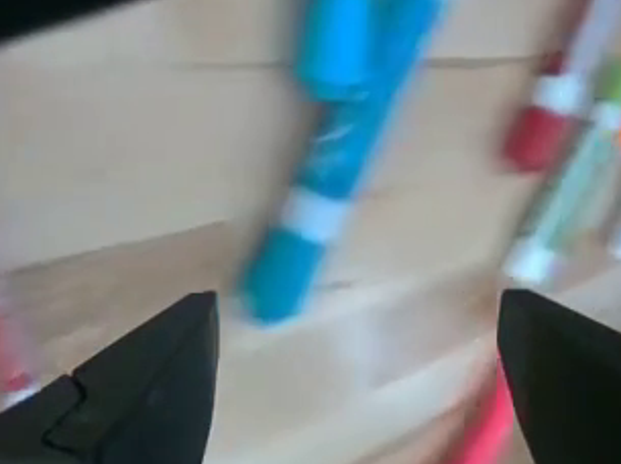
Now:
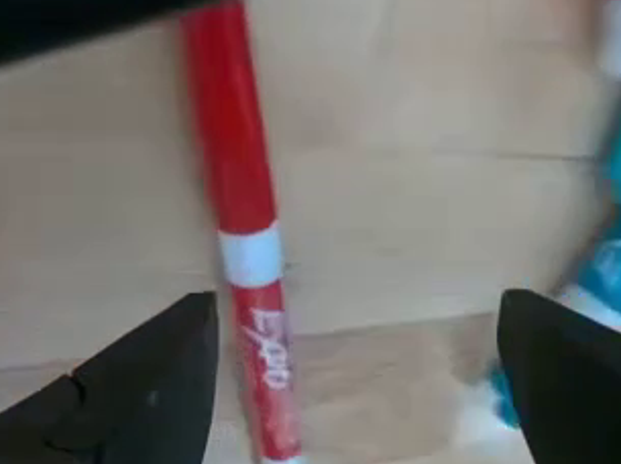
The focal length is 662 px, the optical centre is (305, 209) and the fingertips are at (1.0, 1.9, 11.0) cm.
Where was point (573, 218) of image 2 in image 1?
[280, 123]
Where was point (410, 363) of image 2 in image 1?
[149, 281]
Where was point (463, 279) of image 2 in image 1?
[183, 195]
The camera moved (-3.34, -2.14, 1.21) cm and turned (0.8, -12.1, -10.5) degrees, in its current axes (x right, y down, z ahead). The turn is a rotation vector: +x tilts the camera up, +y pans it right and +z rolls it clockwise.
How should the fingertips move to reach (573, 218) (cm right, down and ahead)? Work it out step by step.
Match in image 1: (280, 123)
Lens distortion: small
Without the rotation = (280, 123) rotated by (-0.8, 12.1, 10.5) degrees = (436, 141)
Parallax in x = 436 − 573 = -137 px
Pixels from centre = 436 − 305 = 131 px
Depth = (focal length × move right − pixels from centre × move ahead) ÷ parallax = (662 × (-3.34) − 131 × 1.21) ÷ (-137) = (-2211.08 − 158.51) ÷ (-137) = -2369.59 ÷ (-137) = 17.3 cm
Right of the camera = (x − centre x) × depth ÷ focal length = (573 − 305) × 17.3 ÷ 662 = 7.0 cm
Down from the camera = (y − centre y) × depth ÷ focal length = (218 − 209) × 17.3 ÷ 662 = 0.2 cm
Offset = (right, down, depth) − fingertips = (7.0, 0.2, 17.3) − (1.0, 1.9, 11.0) = (6.0, -1.7, 6.3) cm
Between the fingers? no
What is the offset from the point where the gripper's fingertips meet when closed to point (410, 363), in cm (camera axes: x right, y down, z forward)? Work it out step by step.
Match in image 1: (149, 281)
Lens distortion: small
Without the rotation = (149, 281) rotated by (-0.8, 12.1, 10.5) degrees = (280, 272)
Parallax in x = 280 − 410 = -130 px
Pixels from centre = 280 − 305 = -25 px
Depth = (focal length × move right − pixels from centre × move ahead) ÷ parallax = (662 × (-3.34) − (-25) × 1.21) ÷ (-130) = (-2211.08 − (-30.25)) ÷ (-130) = -2180.83 ÷ (-130) = 16.8 cm
Right of the camera = (x − centre x) × depth ÷ focal length = (410 − 305) × 16.8 ÷ 662 = 2.7 cm
Down from the camera = (y − centre y) × depth ÷ focal length = (363 − 209) × 16.8 ÷ 662 = 3.9 cm
Offset = (right, down, depth) − fingertips = (2.7, 3.9, 16.8) − (1.0, 1.9, 11.0) = (1.7, 2.0, 5.8) cm
Between the fingers? no
